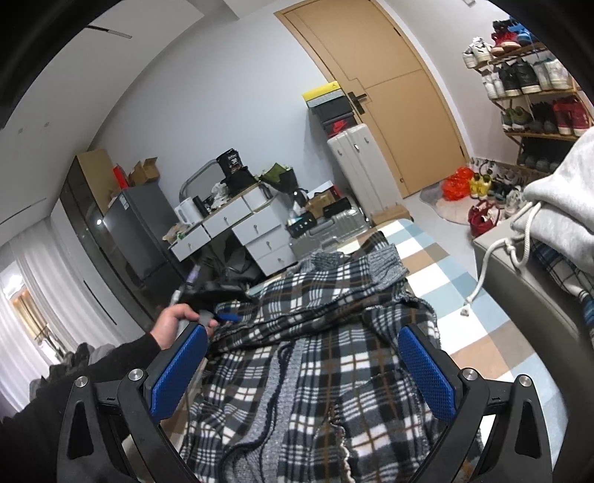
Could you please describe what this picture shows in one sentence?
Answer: A gripper with blue pads is held over a dark plaid garment spread out in a lived-in room, while a person's hand reaches in from the left holding a dark device.
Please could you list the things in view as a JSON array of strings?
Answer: ["plaid garment", "checkered cloth", "gripper jaws with blue pads", "person's hand", "dark handheld device", "wooden door", "shoe rack", "shoes", "silver suitcase", "white drawers", "refrigerator", "cardboard box", "red plastic bag", "grey clothing with a white cord", "white curtain"]
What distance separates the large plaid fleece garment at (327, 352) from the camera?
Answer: The large plaid fleece garment at (327, 352) sits about 0.33m away.
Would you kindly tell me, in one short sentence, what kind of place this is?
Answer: It is a cluttered room in a home.
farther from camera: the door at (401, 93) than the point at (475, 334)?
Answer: Yes.
